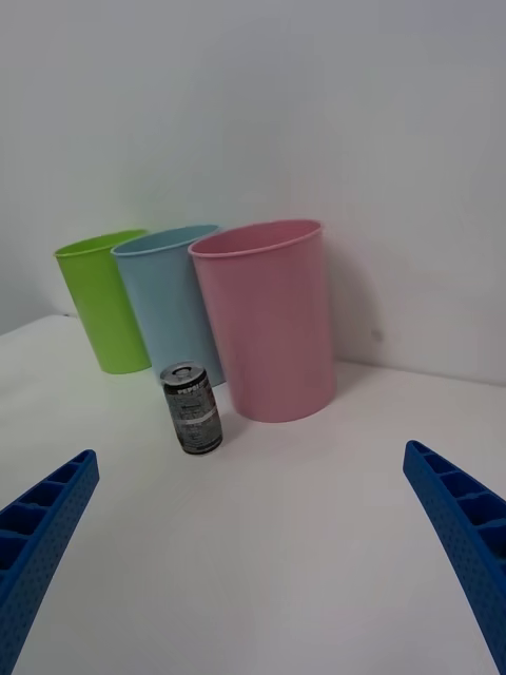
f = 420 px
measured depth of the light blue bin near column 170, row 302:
570mm.
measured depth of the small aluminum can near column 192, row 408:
466mm.
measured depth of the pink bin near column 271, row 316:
462mm.
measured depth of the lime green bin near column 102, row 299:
674mm.
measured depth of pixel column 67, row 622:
332mm.
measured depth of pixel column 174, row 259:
545mm.
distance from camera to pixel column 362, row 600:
307mm.
